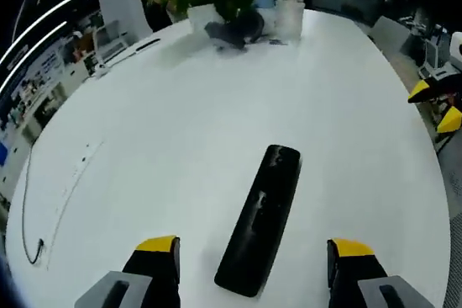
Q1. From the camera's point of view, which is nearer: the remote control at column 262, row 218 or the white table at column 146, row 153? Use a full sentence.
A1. The nearer to the camera, of the remote control at column 262, row 218 and the white table at column 146, row 153, is the remote control.

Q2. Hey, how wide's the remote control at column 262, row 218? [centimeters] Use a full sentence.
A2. Width-wise, the remote control at column 262, row 218 comes in at 4.0 centimeters.

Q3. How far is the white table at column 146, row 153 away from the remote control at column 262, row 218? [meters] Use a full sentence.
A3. The 3D distance between the white table at column 146, row 153 and the remote control at column 262, row 218 comes to 0.173 meters.

